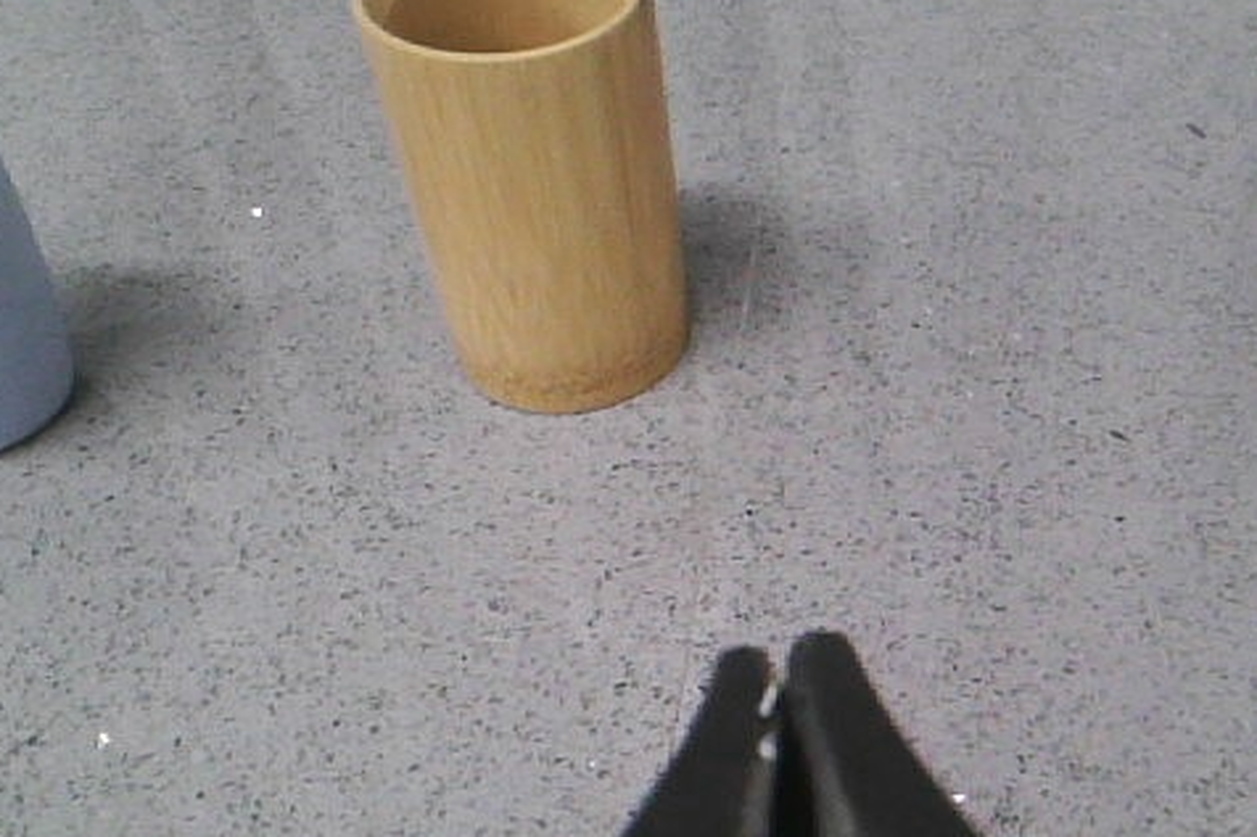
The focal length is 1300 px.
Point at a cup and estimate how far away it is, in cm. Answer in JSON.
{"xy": [505, 25], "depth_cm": 39.5}
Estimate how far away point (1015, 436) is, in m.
0.402
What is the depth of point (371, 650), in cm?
35.2
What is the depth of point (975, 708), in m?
0.335
